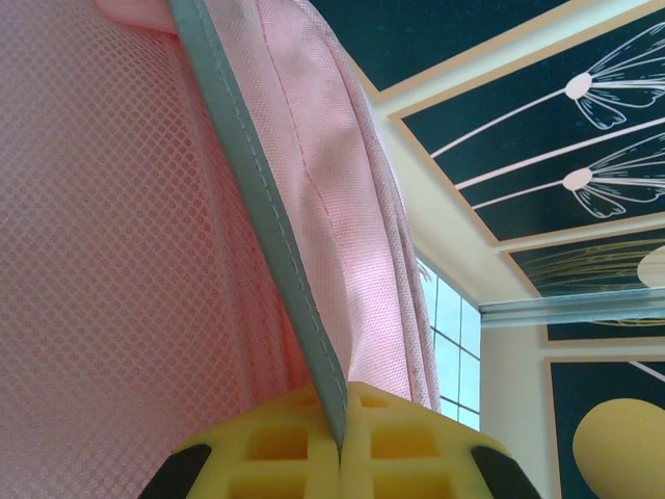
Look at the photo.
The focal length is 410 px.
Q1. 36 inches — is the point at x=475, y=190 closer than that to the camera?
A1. Yes

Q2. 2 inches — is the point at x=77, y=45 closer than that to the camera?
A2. No

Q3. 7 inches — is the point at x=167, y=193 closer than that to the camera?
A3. Yes

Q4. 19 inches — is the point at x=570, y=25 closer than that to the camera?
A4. Yes

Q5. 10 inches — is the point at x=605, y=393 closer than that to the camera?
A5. No

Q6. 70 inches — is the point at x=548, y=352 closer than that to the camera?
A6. Yes

